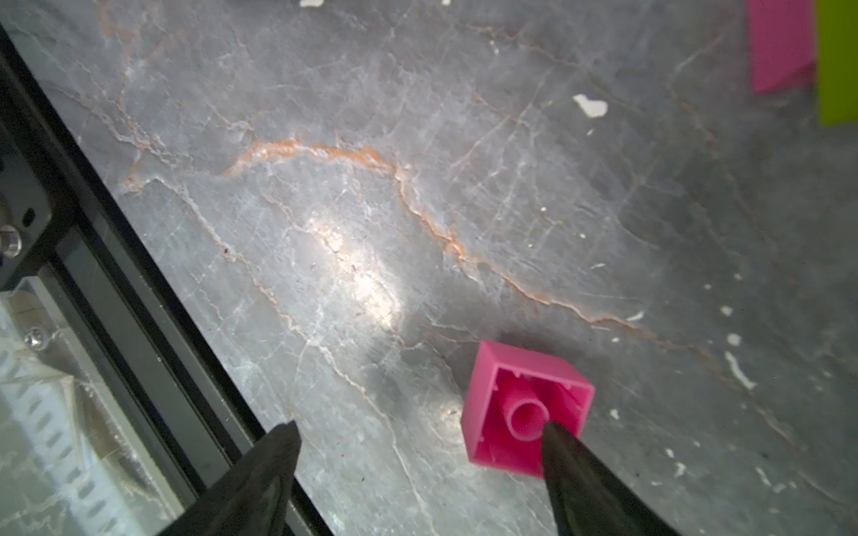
the loose pink brick at pixel x=523, y=407 depth (from camera): 0.099 metres
the loose pink brick at pixel x=523, y=407 vertical offset from gripper line, tool frame: 0.005 metres up
the loose pink brick at pixel x=523, y=407 horizontal side vs hand: right
